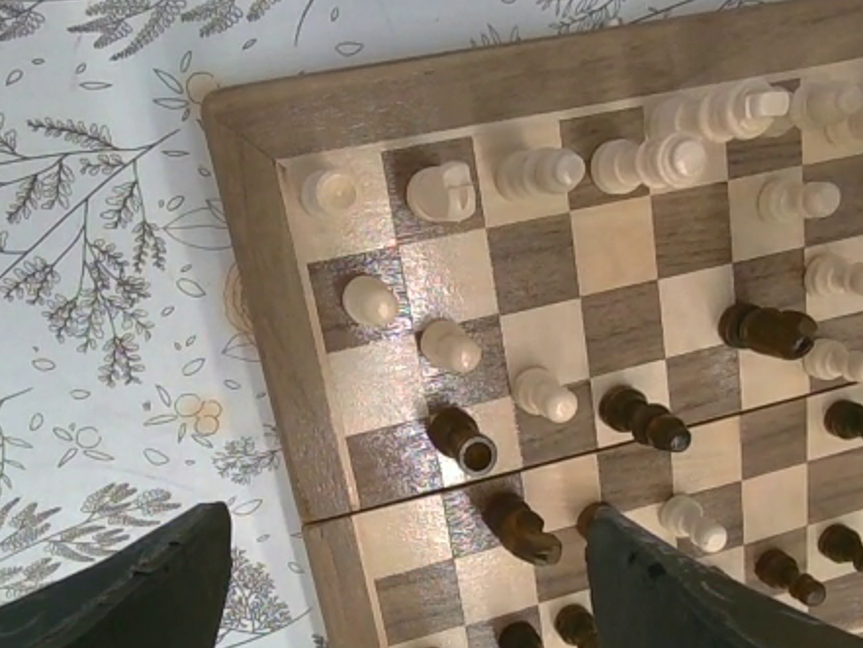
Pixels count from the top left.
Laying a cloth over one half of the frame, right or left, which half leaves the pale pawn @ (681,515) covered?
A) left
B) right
B
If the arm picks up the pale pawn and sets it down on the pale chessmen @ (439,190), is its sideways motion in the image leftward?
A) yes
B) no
A
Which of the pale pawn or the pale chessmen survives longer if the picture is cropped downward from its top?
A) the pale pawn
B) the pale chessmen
A
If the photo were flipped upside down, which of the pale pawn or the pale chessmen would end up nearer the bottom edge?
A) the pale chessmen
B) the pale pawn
A
